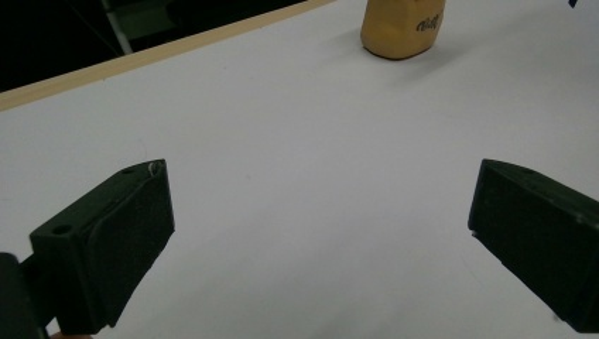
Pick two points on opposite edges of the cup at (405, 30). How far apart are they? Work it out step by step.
Actual span ≈ 7.8 cm
Edges: (362, 30), (438, 30)
Span in the image = 438 − 362 = 76 px
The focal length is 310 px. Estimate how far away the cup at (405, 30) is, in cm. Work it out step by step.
Depth = focal length × actual span / span in the image = 310 × 7.8 / 76 = 31.8 cm
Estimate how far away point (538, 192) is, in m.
0.074
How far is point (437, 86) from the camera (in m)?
0.282
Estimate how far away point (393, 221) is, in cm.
18.1
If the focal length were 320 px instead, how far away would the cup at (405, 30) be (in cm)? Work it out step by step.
Depth = focal length × actual span / span in the image = 320 × 7.8 / 76 = 32.8 cm
